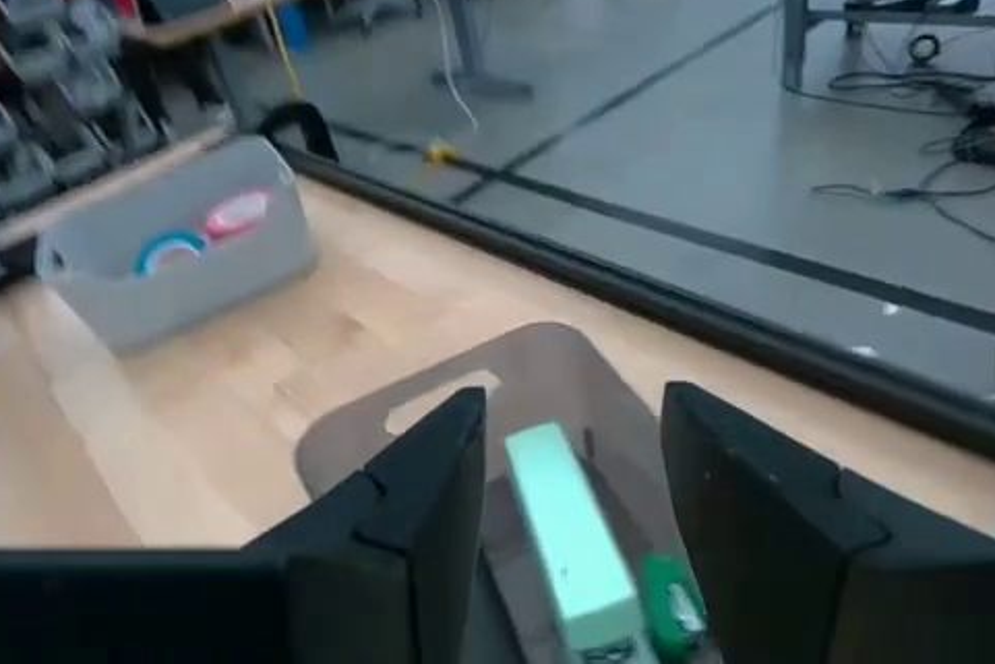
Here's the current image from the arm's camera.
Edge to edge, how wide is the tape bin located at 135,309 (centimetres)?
18.2
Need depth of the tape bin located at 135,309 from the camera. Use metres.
0.503
